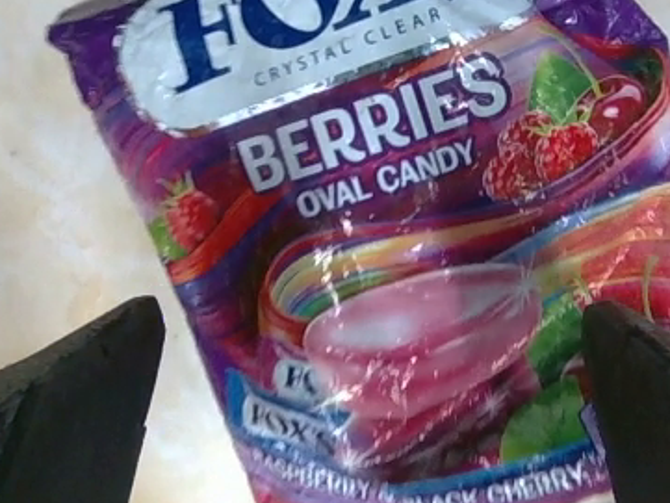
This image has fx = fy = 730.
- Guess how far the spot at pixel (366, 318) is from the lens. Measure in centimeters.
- 14.9 centimeters
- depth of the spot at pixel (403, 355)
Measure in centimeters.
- 15.1 centimeters
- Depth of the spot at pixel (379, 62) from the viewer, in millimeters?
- 134 millimeters
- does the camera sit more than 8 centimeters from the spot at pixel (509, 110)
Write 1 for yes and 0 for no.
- 1
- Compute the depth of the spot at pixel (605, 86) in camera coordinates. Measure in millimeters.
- 135 millimeters
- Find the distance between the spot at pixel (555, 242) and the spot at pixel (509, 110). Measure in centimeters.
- 2.9 centimeters
